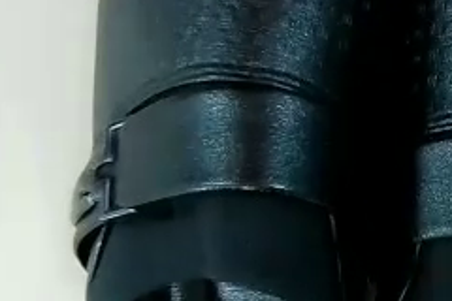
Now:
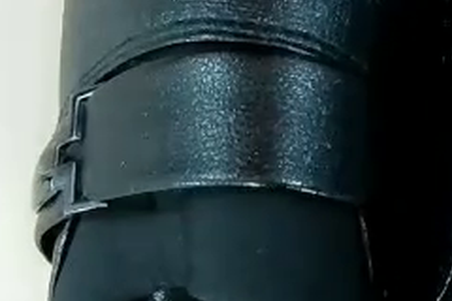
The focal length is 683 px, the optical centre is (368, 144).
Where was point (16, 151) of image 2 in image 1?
[45, 182]
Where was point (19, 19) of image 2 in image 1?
[48, 67]
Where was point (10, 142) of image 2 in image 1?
[40, 174]
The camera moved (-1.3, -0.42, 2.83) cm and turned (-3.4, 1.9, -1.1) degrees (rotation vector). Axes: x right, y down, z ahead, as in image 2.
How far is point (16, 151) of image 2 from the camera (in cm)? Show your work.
Match in image 1: (45, 182)
Lens distortion: too large to triangulate
Depth ≈ 19.7 cm
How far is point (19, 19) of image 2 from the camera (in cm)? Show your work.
Match in image 1: (48, 67)
Lens distortion: too large to triangulate
Depth ≈ 18.2 cm
